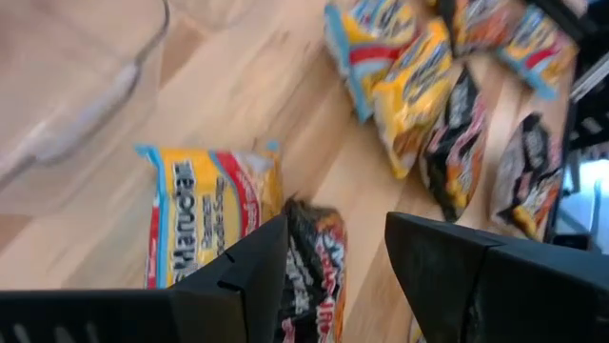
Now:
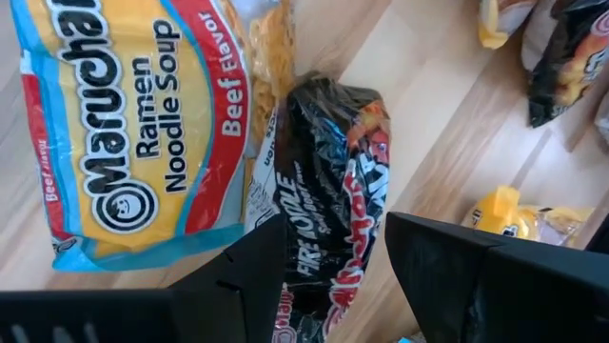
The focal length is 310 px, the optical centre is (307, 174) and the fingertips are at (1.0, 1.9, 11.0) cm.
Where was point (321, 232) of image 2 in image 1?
[308, 283]
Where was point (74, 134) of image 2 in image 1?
[170, 237]
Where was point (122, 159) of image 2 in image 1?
[193, 250]
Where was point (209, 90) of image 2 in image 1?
[239, 210]
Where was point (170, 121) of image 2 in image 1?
[219, 228]
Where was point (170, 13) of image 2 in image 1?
[224, 174]
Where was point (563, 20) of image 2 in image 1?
[430, 160]
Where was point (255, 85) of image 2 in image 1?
[263, 206]
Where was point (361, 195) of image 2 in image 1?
[327, 257]
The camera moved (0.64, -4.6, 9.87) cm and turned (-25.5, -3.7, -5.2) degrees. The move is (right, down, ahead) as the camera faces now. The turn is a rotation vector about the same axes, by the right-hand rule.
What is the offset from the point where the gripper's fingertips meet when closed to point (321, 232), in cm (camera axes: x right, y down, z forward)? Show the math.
In image 1: (308, 283)
Lens distortion: small
Without the rotation = (308, 283) rotated by (25.5, 3.7, 5.2) degrees = (325, 141)
Parallax in y = 141 - 232 = -91 px
Pixels from centre = 141 - 174 = -33 px
Depth = (focal length · move down - pixels from centre · move ahead) / parallax = (310 · (-4.6) - (-33) · 9.87) / (-91) = (-1426 - (-325.71)) / (-91) = -1100.29 / (-91) = 12.1 cm
Right of the camera = (x - centre x) · depth / focal length = (321 - 307) · 12.1 / 310 = 0.5 cm
Down from the camera = (y - centre y) · depth / focal length = (232 - 174) · 12.1 / 310 = 2.3 cm
From the fingertips = (right, down, depth) - fingertips = (0.5, 2.3, 12.1) - (1.0, 1.9, 11.0) = (-0.5, 0.4, 1.1) cm
If I closed now, would that point be between the fingertips? maybe
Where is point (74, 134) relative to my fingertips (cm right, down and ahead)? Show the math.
In image 1: (170, 237)
Lens distortion: small
Without the rotation = (170, 237) rotated by (25.5, 3.7, 5.2) degrees = (193, 85)
Parallax in x = 193 - 74 = 119 px
Pixels from centre = 193 - 307 = -114 px
Depth = (focal length · move right - pixels from centre · move ahead) / parallax = (310 · 0.64 - (-114) · 9.87) / 119 = (198.4 - (-1125.18)) / 119 = 1323.58 / 119 = 11.1 cm
Right of the camera ≈ -8.5 cm
Down from the camera ≈ -1.5 cm
From the fingertips = (right, down, depth) - fingertips = (-8.5, -1.5, 11.1) - (1.0, 1.9, 11.0) = (-9.5, -3.4, 0.1) cm
If I closed now, would that point be between the fingertips? no
